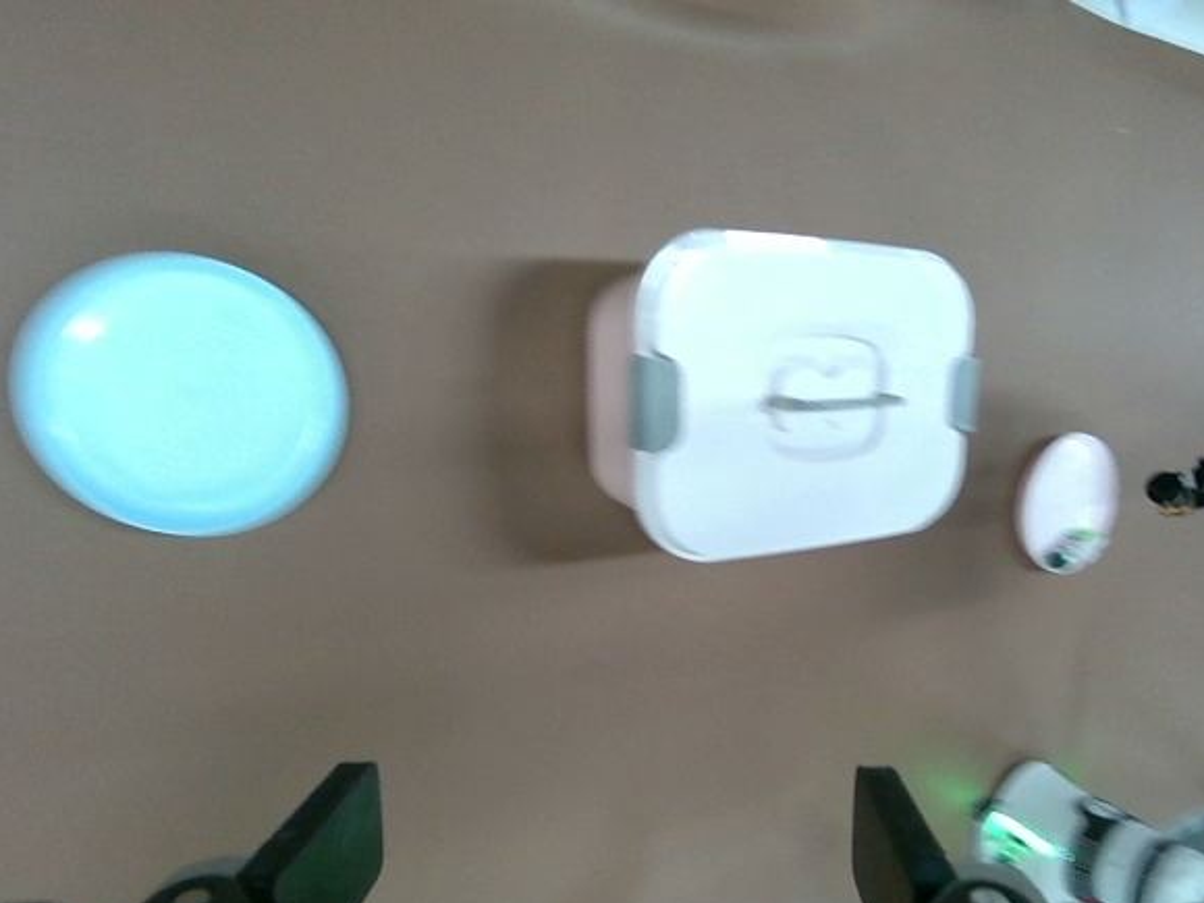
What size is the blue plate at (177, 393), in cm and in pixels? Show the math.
Actual span ≈ 18.7 cm
Edge pixels: (179, 254), (179, 534)
Apparent span = 534 − 254 = 280 px
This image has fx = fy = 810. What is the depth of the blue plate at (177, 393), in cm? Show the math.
Depth = focal length × actual span ÷ apparent span = 810 × 18.7 ÷ 280 = 54.1 cm
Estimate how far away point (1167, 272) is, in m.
1.101
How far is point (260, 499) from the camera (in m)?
0.572
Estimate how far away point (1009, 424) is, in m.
0.985
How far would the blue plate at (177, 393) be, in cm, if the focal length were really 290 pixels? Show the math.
Depth = focal length × actual span ÷ apparent span = 290 × 18.7 ÷ 280 = 19.4 cm
